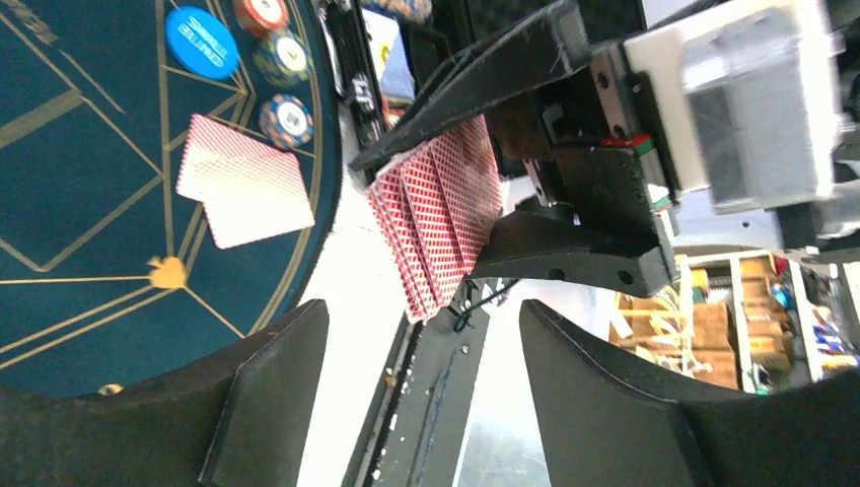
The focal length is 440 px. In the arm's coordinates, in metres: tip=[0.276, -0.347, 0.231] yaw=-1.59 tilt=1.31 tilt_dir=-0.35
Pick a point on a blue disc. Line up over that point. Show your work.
Blue disc: pixel (201, 43)
Going straight down, the gripper lands at: (169, 334)
Error right in the image ≈ -0.016 m, after correcting for the viewing angle (in raw pixels, the point is right of the landing spot)
Error up in the image ≈ 0.208 m
Image right, in the arm's axes = (cos(yaw), sin(yaw)) = (cos(-1.59), sin(-1.59)) = (-0.019, -1.000)
Image up, in the arm's axes = (-sin(yaw), cos(yaw)) = (1.000, -0.019)
Move = error right × image right + error up × image up = -0.016 × (-0.019, -1.000) + 0.208 × (1.000, -0.019) = (0.208, 0.012) m
Target = tip + move = (0.276, -0.347) + (0.208, 0.012) = (0.484, -0.335) m
Distance to move = √(0.208² + 0.012²) = 0.208 m
Lined up before moving (within 0.02 m)? 0.208 ≥ 0.02, so no
